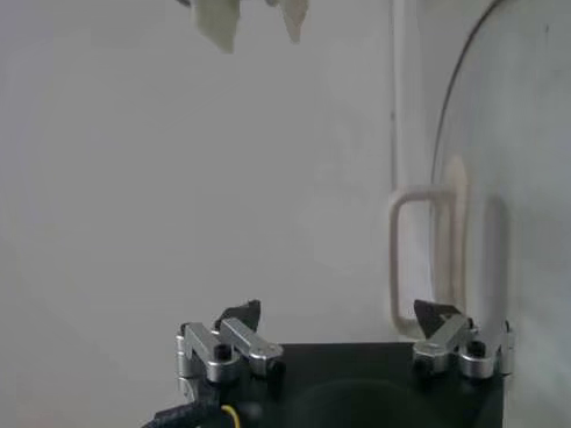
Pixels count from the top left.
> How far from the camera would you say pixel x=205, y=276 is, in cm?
It's 63.0 cm away.
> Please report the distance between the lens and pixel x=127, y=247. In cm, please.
Its depth is about 63.8 cm.
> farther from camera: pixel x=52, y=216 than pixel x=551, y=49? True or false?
true
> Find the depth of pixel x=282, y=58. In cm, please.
Approximately 57.9 cm.
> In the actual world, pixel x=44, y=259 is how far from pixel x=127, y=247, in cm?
Around 14.0 cm.
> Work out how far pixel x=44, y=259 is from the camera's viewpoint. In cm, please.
Close to 65.4 cm.
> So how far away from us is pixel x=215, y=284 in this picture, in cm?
62.9 cm or so.
